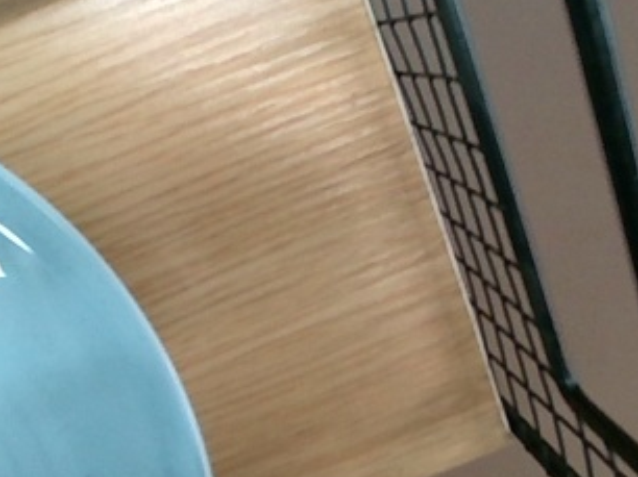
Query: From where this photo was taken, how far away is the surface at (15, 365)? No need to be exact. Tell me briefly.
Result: About 17 centimetres.
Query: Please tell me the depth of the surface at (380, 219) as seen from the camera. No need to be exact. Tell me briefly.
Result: Estimated at 19 centimetres.
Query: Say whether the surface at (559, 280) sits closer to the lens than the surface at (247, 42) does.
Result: no
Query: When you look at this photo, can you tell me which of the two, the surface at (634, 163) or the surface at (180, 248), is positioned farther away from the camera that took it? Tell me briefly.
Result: The surface at (180, 248), I'd say.
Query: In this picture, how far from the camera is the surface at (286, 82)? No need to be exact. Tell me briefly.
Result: It's about 18 centimetres away.
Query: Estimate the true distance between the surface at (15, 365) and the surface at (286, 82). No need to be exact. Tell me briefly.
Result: Approximately 9 centimetres.
